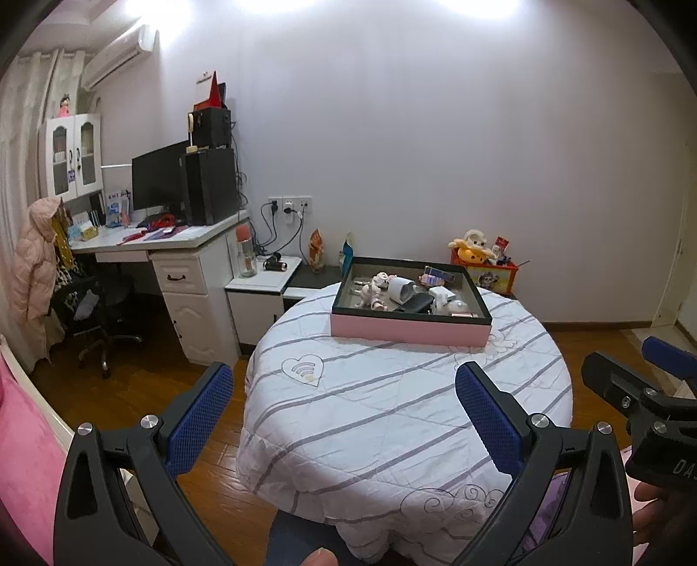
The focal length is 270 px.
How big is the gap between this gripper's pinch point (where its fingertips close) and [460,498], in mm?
248

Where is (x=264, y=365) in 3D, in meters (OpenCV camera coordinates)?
(-0.124, 0.126, 0.404)

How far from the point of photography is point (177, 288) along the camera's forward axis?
42.87 inches

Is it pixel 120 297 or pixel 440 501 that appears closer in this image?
pixel 440 501

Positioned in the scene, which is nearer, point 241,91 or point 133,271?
point 241,91

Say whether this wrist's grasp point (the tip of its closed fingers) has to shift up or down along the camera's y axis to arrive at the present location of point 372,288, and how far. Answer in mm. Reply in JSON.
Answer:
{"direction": "up", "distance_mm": 30}

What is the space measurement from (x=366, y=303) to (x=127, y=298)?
1.55 metres

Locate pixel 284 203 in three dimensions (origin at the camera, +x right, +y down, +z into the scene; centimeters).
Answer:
(-31.6, -45.6, 141.1)

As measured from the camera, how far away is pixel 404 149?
122.1 cm

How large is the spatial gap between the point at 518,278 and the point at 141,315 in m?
2.75

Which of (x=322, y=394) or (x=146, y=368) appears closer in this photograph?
(x=322, y=394)

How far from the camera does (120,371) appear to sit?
3.872 ft

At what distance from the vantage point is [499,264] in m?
1.22

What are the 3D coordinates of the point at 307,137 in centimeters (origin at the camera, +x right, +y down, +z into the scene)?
(-18.1, -77.7, 124.6)

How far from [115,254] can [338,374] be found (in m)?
1.38

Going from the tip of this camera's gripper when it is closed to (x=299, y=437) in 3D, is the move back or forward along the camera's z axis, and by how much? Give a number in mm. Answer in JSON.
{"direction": "forward", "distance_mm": 158}

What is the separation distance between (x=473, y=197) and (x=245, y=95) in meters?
1.38

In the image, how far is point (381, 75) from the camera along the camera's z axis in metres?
1.04

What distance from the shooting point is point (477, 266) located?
1185mm

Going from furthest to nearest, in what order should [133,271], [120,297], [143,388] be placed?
[133,271] > [120,297] > [143,388]

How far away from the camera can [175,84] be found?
110.0 centimetres

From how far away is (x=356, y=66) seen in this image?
1.03 meters

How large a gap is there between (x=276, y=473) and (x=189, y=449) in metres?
0.31

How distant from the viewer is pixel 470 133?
3.673 feet

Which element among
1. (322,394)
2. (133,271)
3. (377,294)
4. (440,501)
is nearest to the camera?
(440,501)

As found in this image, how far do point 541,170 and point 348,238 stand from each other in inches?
47.58

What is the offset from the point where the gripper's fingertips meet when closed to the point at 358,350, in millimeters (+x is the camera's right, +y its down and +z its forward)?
(27, 71, 306)
